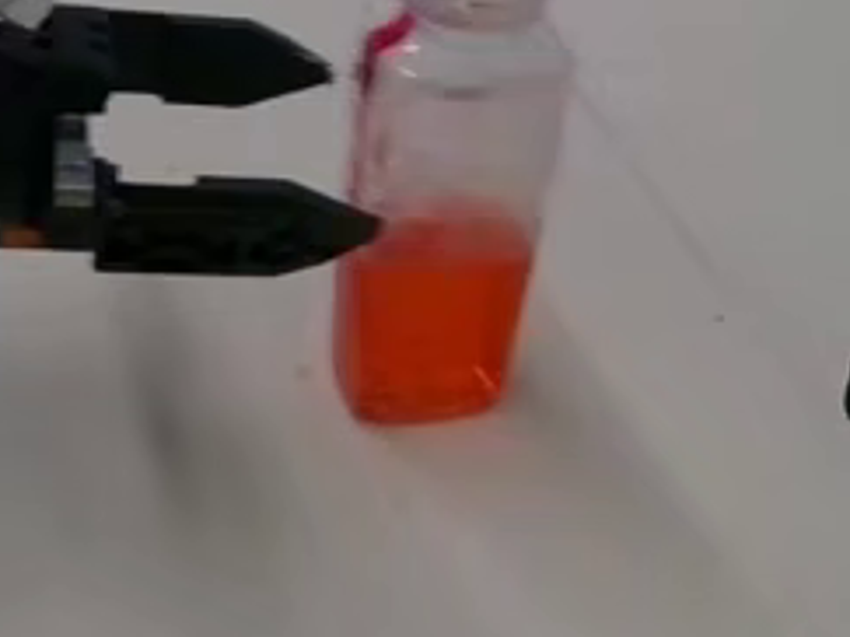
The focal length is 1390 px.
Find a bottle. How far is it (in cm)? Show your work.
Position in the image: (466, 78)
Edge pixels: (350, 161), (548, 183)
Apparent span = sqrt((548 - 350)**2 + (183 - 161)**2) = 199 px
Physical span ~ 5.7 cm
Depth = focal length * physical span / apparent span = 1390 * 5.7 / 199 = 39.8 cm
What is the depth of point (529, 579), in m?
0.396
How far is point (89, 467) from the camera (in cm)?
41.6
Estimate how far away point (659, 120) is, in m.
0.590
